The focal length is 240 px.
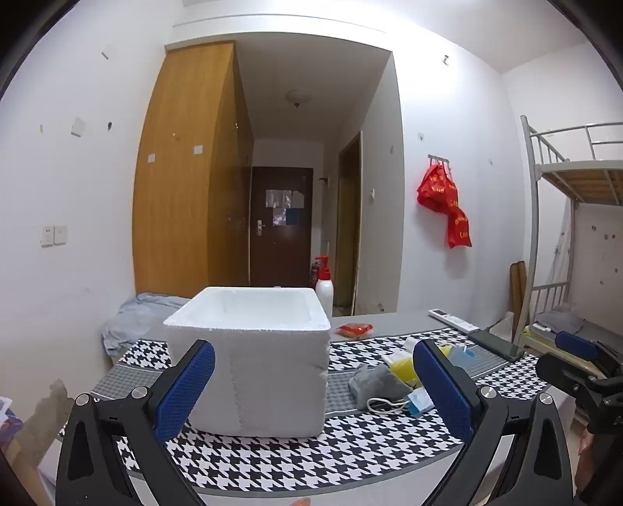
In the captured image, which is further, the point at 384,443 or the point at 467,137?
the point at 467,137

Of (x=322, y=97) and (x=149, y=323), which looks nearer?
(x=149, y=323)

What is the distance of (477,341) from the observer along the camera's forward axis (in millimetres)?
487

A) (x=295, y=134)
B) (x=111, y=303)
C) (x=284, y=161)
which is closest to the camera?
(x=111, y=303)

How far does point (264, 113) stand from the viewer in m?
2.661

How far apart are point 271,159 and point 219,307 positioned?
13.001ft

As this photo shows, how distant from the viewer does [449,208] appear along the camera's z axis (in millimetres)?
1423

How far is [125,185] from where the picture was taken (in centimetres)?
113.2

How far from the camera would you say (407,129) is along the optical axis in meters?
1.386

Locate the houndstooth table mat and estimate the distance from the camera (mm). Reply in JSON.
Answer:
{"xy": [312, 459], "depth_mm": 220}

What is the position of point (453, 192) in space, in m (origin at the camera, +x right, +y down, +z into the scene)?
(0.977, -0.548, 1.398)

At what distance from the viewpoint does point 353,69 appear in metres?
1.630

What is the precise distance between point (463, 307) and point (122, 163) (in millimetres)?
2731

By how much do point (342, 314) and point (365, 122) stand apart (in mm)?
2170

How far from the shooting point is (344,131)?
2.701 m

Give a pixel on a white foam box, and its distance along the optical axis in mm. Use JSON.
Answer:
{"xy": [253, 350], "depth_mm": 234}

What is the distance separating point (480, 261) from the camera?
166.6 cm

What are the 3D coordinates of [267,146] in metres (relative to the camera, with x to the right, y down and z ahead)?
(-0.791, -2.159, 3.715)

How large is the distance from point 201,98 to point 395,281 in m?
1.908
